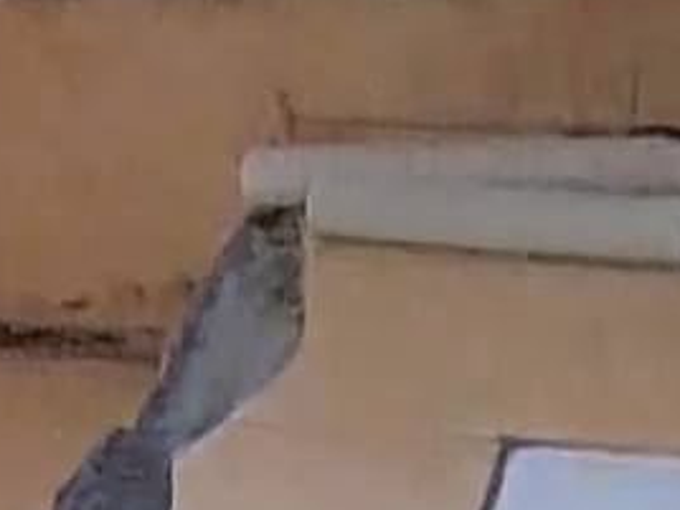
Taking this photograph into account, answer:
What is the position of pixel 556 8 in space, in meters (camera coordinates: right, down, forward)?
(0.123, -0.140, 1.005)

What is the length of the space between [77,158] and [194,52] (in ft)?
0.45

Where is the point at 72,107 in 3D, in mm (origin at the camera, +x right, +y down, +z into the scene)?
(-177, -98, 1135)

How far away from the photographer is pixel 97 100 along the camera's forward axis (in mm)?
1130

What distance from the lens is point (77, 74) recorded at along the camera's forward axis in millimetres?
1114

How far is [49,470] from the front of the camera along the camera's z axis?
1122 mm

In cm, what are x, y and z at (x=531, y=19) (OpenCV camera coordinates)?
(11.2, -13.9, 103.4)

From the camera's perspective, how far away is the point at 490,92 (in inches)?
44.37

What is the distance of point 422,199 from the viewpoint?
886 millimetres

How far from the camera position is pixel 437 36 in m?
1.09

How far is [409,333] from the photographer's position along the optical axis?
911 mm

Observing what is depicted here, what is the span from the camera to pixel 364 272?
3.011 ft

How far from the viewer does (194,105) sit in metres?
1.11
